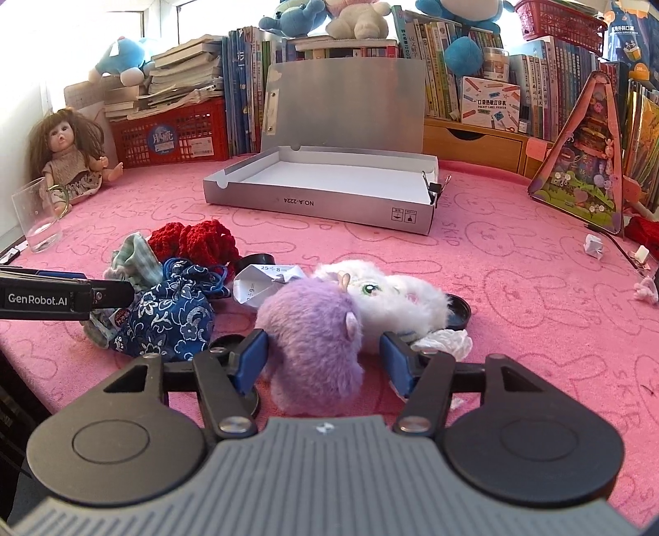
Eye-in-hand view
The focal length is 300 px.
1. Is the surface at (154, 203) farther from the camera than the surface at (271, 280), or is it the other way around?
The surface at (154, 203).
2. depth of the surface at (212, 142)
Roughly is fine. Say it as you would aloud.
Twenty-four inches.
3. What's the straight distance from the surface at (574, 252) over to the surface at (98, 198)? Roughly is fine. Say it as you would aloud.
Thirty-one inches.
